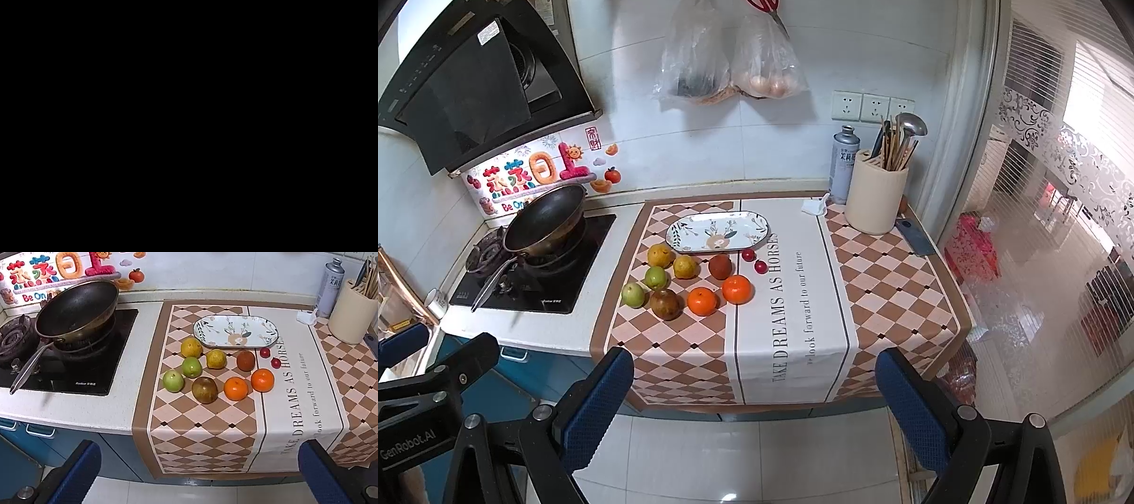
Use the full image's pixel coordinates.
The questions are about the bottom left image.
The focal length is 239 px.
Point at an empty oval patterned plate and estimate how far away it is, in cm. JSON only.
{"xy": [235, 335], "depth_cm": 77.9}
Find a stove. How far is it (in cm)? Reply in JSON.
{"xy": [57, 363], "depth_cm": 71.5}
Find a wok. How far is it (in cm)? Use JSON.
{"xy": [76, 311], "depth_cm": 78.1}
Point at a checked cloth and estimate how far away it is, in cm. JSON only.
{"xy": [197, 429], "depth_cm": 56.9}
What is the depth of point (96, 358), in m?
0.726
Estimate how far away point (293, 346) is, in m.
0.749
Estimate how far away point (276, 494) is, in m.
1.123
